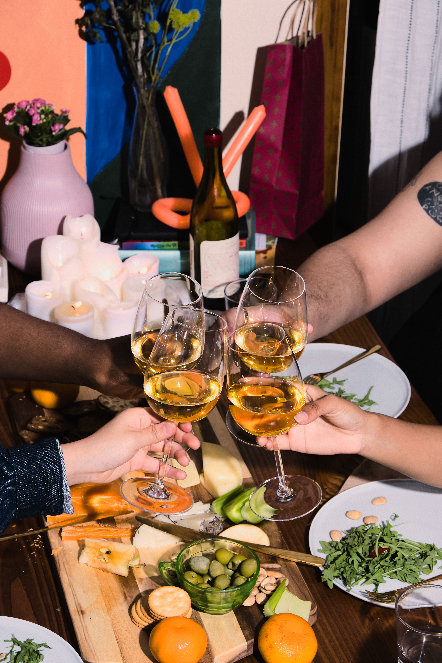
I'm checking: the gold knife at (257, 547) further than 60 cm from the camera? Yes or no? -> Yes
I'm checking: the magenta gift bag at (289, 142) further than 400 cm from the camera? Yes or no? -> No
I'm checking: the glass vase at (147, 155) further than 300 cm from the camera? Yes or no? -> No
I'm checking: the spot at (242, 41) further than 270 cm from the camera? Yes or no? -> No
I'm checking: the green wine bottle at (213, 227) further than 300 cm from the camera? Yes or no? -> No
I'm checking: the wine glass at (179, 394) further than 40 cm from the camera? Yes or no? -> Yes
